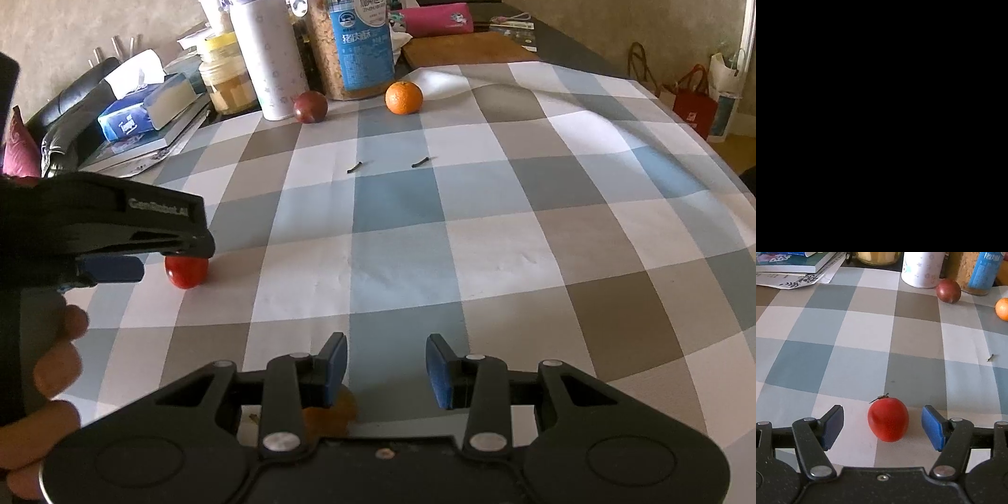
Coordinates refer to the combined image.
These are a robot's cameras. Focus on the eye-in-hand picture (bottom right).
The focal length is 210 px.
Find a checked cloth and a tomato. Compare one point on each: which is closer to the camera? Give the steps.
Checked cloth: at (853, 334), depth ≈ 25.4 cm
Tomato: at (888, 419), depth ≈ 16.1 cm
Compare the depths: 16.1 < 25.4
Answer: tomato
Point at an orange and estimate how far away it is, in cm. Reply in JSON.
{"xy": [1006, 308], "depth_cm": 28.2}
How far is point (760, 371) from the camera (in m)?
0.211
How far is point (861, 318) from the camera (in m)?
0.273
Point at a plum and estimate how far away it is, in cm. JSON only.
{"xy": [948, 290], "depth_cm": 28.8}
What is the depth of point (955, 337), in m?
0.263
